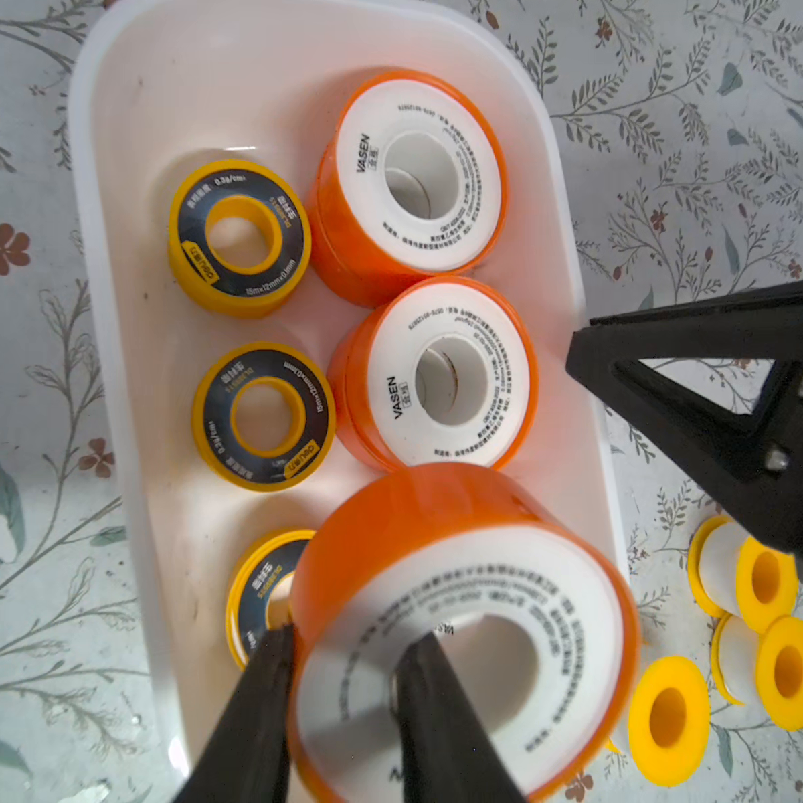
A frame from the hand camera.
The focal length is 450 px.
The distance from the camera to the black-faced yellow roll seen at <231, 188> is 175 mm.
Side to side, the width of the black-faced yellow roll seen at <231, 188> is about 53 mm.
